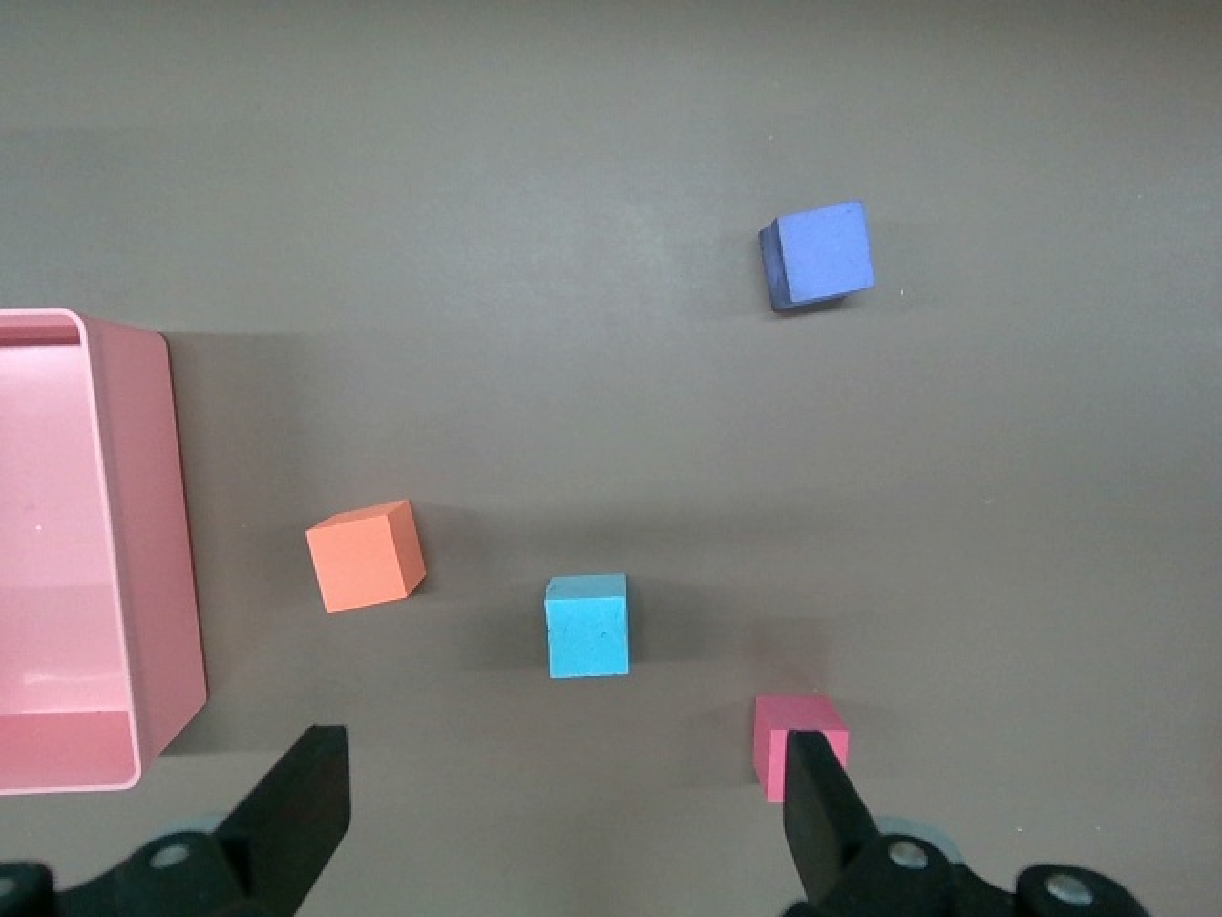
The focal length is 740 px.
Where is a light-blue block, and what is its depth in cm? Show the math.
Position in the image: (587, 606)
Endpoints: (584, 575), (589, 674)
Size in pixels = √((589 - 584)² + (674 - 575)²) = 99 px
Physical size ≈ 7.5 cm
Depth = focal length × physical size / size in pixels = 740 × 7.5 / 99 = 56.1 cm
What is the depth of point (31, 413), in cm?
55.4
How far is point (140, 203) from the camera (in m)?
0.542
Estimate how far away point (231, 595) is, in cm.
58.4
